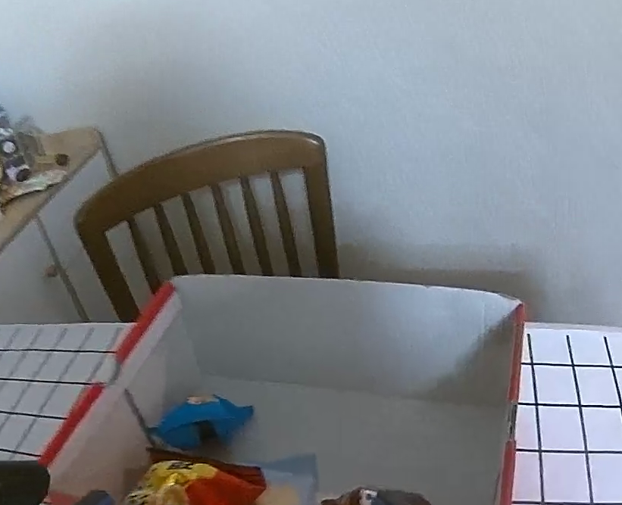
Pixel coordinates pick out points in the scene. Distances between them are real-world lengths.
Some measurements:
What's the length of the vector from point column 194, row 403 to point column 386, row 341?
15.3 cm

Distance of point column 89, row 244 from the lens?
89.5 cm

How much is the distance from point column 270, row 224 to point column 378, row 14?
45.2 cm

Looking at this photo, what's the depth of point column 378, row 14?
96.7 cm

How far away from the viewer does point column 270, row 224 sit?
107.5 cm

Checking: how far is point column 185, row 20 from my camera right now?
101.1 cm

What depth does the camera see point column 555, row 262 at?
119.0 cm

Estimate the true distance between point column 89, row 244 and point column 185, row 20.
47.1 cm

